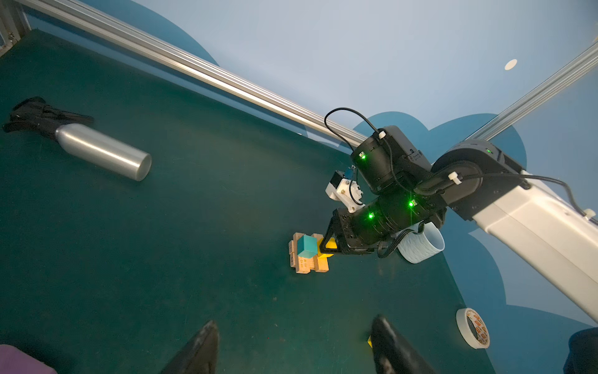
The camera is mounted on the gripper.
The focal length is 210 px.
Would an arrow drawn from the gripper pointing away from the silver bottle located at (103, 152) aim to the left or right?
Right

If I want to set a napkin beside the tower on the side facing the silver bottle located at (103, 152), which side of the tower is that in the image, left or right?
Left

With a gradient filter shading the lower part of the frame, which of the silver bottle located at (103, 152) or the tower receives heavier shading?
The tower

